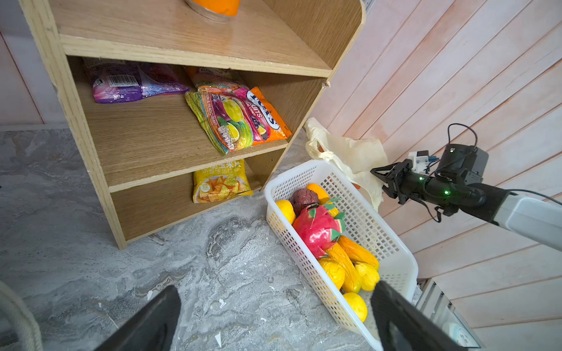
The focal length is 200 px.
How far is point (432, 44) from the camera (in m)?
0.53
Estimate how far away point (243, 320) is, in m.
0.36
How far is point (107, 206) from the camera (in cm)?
24.3
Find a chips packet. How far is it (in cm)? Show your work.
Position in the image: (219, 182)
Edges: (194, 186), (246, 177)
Size in the image = √((246 − 194)² + (186 − 177)²) = 53 px
True size ≈ 11.8 cm
Distance from the camera = focal length × true size / size in the image = 200 × 11.8 / 53 = 44.5 cm
